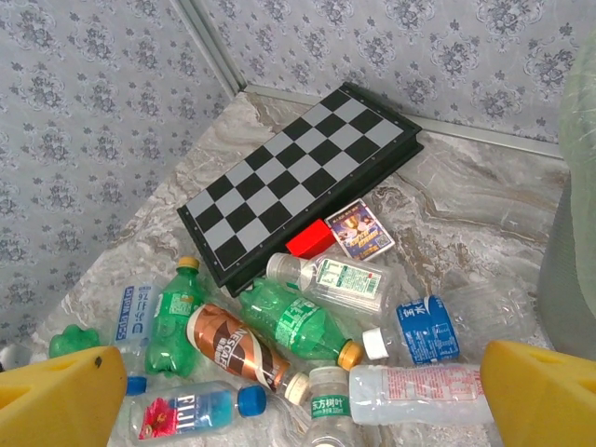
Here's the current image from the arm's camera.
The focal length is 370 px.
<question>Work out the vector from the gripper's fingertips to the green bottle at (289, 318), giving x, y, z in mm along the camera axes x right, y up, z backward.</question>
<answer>(-12, -70, -311)</answer>
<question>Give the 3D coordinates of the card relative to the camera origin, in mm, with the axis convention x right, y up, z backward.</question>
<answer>(79, -11, -483)</answer>
